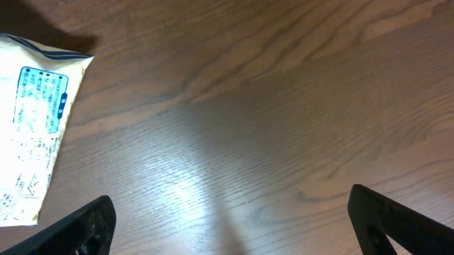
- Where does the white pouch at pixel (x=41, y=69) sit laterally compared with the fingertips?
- Should be 15.8 cm to the left.
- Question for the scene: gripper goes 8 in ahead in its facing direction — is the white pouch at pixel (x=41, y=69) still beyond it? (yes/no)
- no
